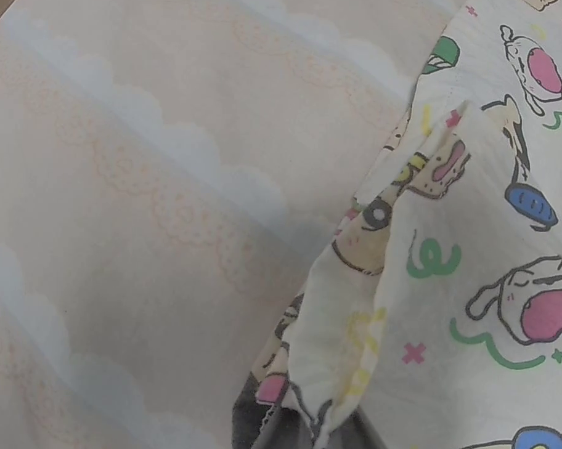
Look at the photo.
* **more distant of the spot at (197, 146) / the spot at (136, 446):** The spot at (197, 146)
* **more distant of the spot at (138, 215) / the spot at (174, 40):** The spot at (174, 40)
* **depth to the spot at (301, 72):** 12.3 cm
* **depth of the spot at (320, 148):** 11.4 cm
